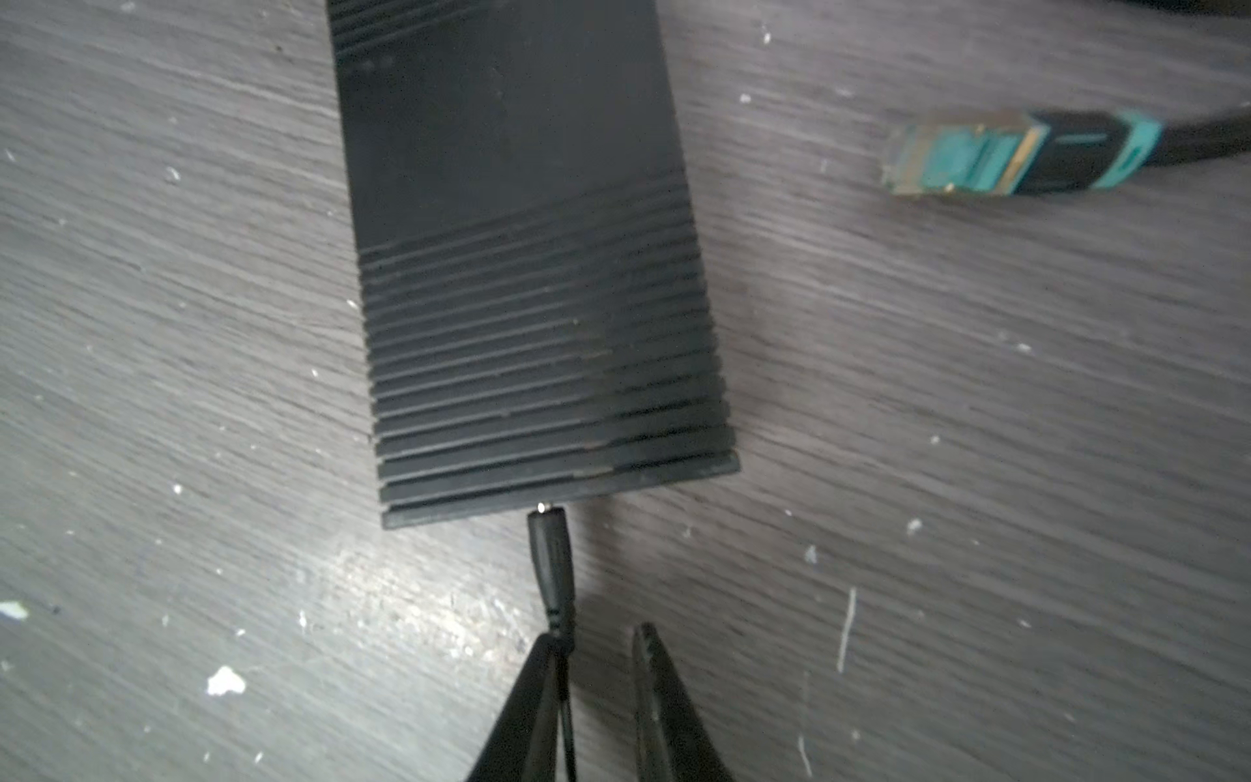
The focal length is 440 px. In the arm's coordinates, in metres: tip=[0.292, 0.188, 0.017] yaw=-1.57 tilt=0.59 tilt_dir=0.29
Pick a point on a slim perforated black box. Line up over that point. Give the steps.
Slim perforated black box: pixel (541, 340)
Spot straight below the gripper: (600, 632)
Gap right in the picture ≈ -0.007 m
Gap up in the picture ≈ 0.059 m
Picture right, in the arm's axes = (cos(yaw), sin(yaw)) = (cos(-1.57), sin(-1.57)) = (0.001, -1.000)
Picture up, in the arm's axes = (-sin(yaw), cos(yaw)) = (1.000, 0.001)
Move = gap right · picture right + gap up · picture up = -0.007 · (0.001, -1.000) + 0.059 · (1.000, 0.001) = (0.059, 0.007) m
Target = tip + move = (0.292, 0.188) + (0.059, 0.007) = (0.351, 0.195) m
Length of the move = √(0.059² + 0.007²) = 0.059 m
Lined up already (within 0.02 m)? 0.059 ≥ 0.02, so no
